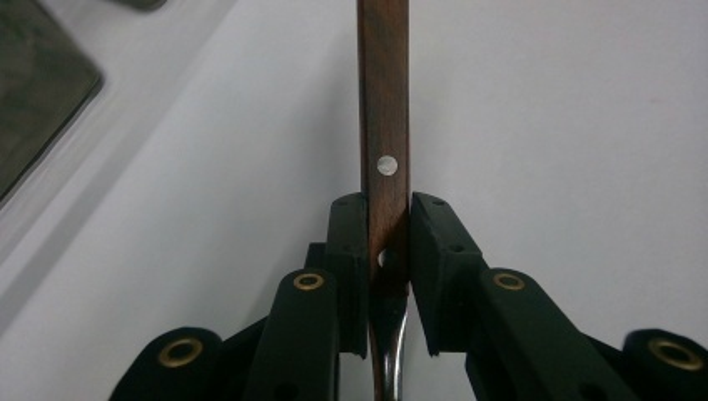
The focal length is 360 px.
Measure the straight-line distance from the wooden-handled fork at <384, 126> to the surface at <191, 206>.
Around 8.7 centimeters, point to point.
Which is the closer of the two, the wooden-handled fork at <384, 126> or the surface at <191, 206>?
Should be the wooden-handled fork at <384, 126>.
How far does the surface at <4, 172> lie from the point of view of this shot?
Roughly 13.2 centimeters.
